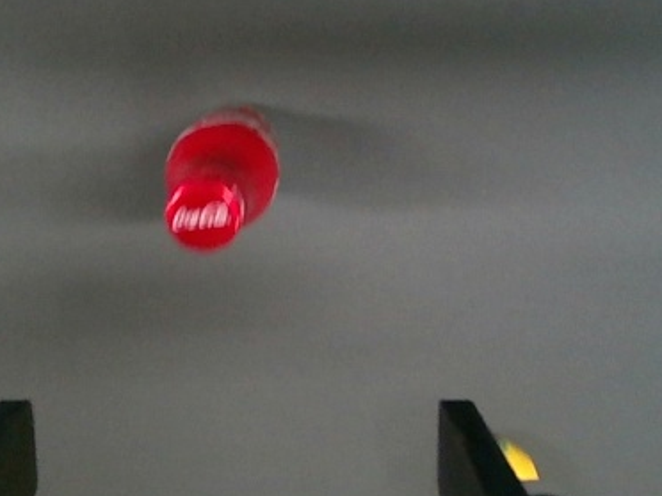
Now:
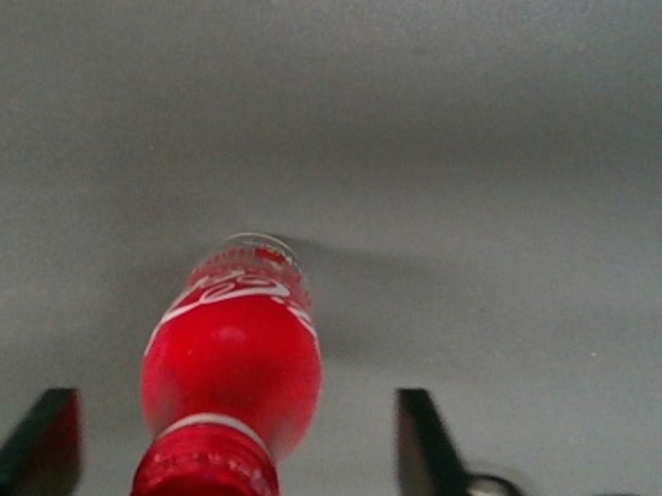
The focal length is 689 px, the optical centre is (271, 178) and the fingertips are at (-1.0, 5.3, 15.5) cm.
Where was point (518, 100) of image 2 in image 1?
[434, 5]
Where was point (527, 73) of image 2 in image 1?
out of view
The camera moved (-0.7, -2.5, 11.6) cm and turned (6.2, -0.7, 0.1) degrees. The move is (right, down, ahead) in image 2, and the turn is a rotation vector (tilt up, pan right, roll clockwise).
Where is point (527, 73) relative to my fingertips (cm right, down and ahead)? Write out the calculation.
Match in image 1: out of view, so can't triangulate
Estimated depth ≈ 29.5 cm
Right of the camera = (x - centre x) × depth / focal length = (527 - 271) × 29.5 / 689 = 11.0 cm
Down from the camera = (y - centre y) × depth / focal length = (73 - 178) × 29.5 / 689 = -4.5 cm
From the fingertips = (right, down, depth) - fingertips = (11.0, -4.5, 29.5) - (-1.0, 5.3, 15.5) = (12.0, -9.8, 14.0) cm
If I closed now, would that point be between the fingertips? no
